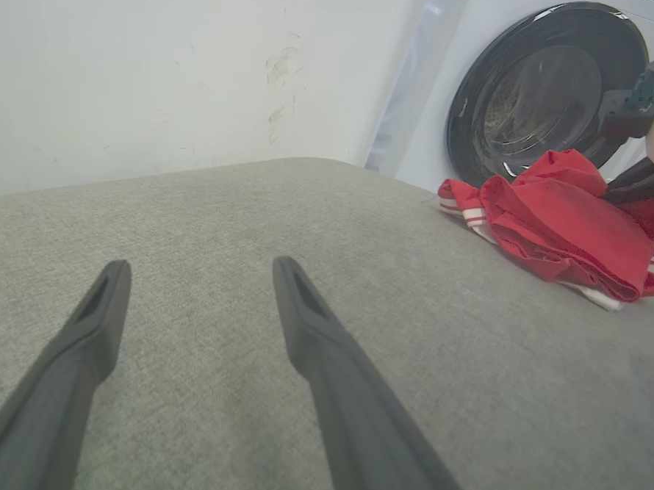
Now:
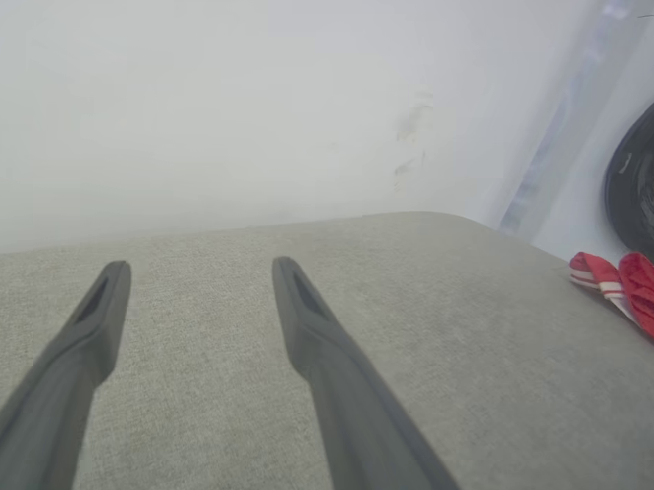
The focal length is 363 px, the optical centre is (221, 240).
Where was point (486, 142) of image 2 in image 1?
[348, 89]
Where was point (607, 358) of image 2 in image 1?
[509, 281]
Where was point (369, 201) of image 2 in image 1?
[245, 152]
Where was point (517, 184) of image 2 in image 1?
[375, 132]
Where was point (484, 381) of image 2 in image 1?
[414, 330]
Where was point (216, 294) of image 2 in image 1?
[35, 268]
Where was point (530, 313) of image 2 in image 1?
[428, 243]
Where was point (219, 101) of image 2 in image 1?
[44, 12]
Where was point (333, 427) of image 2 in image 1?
on the gripper
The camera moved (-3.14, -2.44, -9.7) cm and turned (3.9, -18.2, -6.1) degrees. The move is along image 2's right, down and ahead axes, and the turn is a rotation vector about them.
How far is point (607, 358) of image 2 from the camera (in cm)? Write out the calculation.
Same point in image 1: (509, 281)
Lens distortion: too large to triangulate
Estimated depth ≈ 28.5 cm
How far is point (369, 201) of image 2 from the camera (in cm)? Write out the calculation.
Same point in image 1: (245, 152)
Lens distortion: small
Corrected for the turn = (245, 152) rotated by (-3.9, 18.2, 6.1) degrees = (375, 182)
Shift in y = 182 - 201 = -19 px
Pixels from centre = 182 - 240 = -58 px
Depth = (focal length × move down - pixels from centre × move ahead) / shift = (363 × (-2.44) - (-58) × (-9.7)) / (-19) = (-885.72 - 562.6) / (-19) = -1448.32 / (-19) = 76.2 cm
